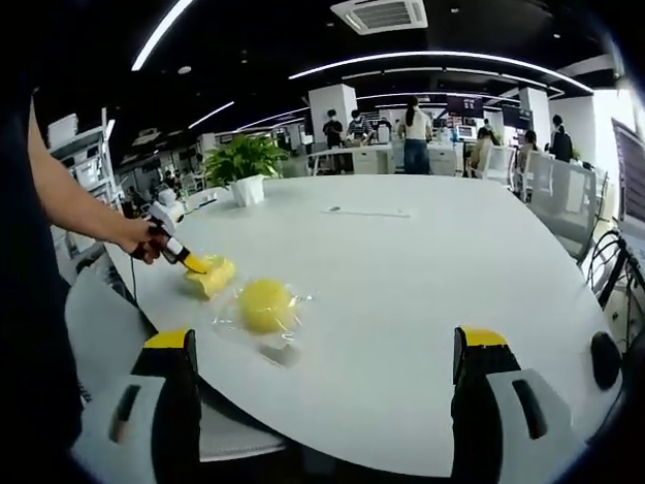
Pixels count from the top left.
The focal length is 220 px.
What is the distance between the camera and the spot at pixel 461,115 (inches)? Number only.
86.9

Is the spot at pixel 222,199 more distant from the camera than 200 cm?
no

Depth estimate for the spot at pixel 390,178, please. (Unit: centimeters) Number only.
110.8

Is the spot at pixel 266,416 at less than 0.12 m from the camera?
no

